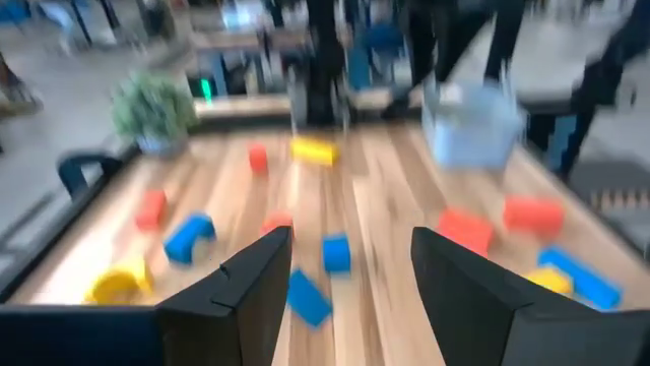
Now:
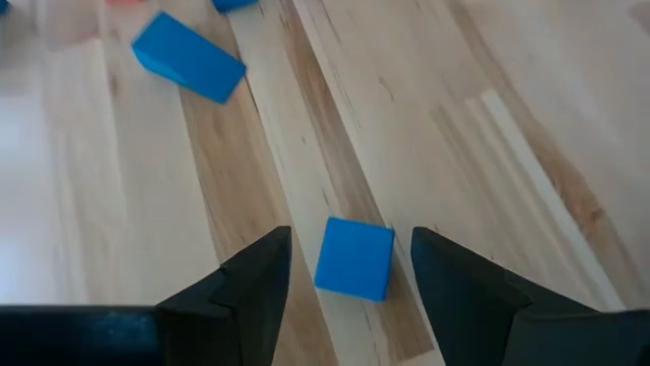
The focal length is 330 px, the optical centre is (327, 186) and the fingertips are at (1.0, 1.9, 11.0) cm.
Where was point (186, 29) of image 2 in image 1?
[305, 281]
